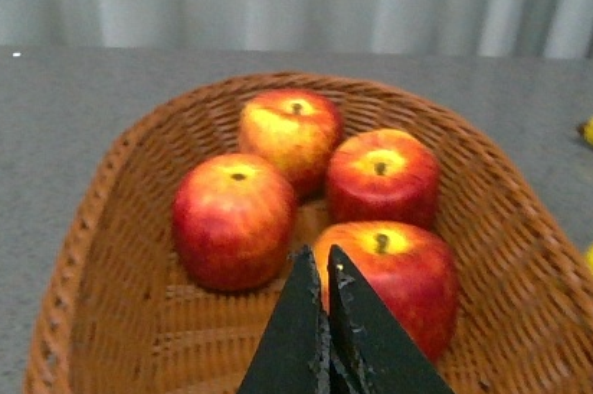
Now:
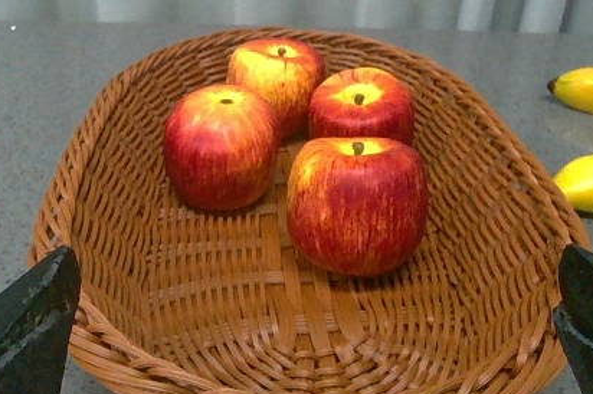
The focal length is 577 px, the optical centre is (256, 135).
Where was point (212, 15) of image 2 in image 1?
[222, 39]
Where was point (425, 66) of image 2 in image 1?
[450, 123]
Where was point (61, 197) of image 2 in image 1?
[59, 301]
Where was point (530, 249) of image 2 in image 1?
[572, 366]
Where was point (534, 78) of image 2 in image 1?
[561, 114]
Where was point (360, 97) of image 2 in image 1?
[382, 165]
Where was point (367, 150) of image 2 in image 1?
[392, 245]
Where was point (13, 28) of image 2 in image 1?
[17, 54]
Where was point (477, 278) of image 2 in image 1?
[510, 383]
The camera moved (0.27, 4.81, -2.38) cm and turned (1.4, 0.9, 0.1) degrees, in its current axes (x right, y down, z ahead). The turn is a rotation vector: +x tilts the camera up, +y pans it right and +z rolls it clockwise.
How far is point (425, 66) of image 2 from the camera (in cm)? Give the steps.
Same point in image 1: (450, 123)
Lens distortion: small
Corrected for the turn = (450, 123) rotated by (-1.4, -0.9, -0.1) degrees = (440, 137)
Disparity in y = 137 - 66 = 71 px
Pixels from centre = 137 - 135 = 2 px
Depth = (focal length × move down - pixels from centre × move ahead) / disparity = (577 × 4.81 - 2 × (-2.38)) / 71 = (2775.37 - (-4.76)) / 71 = 2780.13 / 71 = 39.2 cm
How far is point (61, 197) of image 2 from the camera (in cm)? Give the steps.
Same point in image 1: (59, 301)
Lens distortion: small
Corrected for the turn = (59, 301) rotated by (-1.4, -0.9, -0.1) degrees = (48, 318)
Disparity in y = 318 - 197 = 121 px
Pixels from centre = 318 - 135 = 183 px
Depth = (focal length × move down - pixels from centre × move ahead) / disparity = (577 × 4.81 - 183 × (-2.38)) / 121 = (2775.37 - (-435.54)) / 121 = 3210.91 / 121 = 26.5 cm
